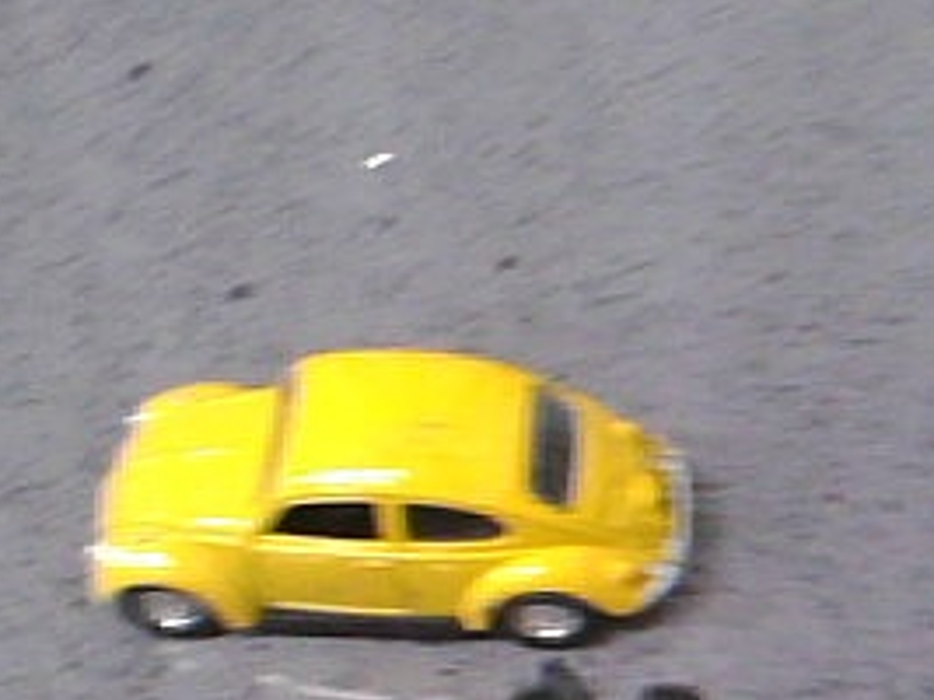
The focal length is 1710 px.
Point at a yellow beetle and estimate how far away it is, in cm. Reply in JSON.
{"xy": [390, 484], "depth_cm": 29.5}
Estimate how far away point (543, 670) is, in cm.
31.2
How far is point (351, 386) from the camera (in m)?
0.31
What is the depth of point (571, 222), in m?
0.40
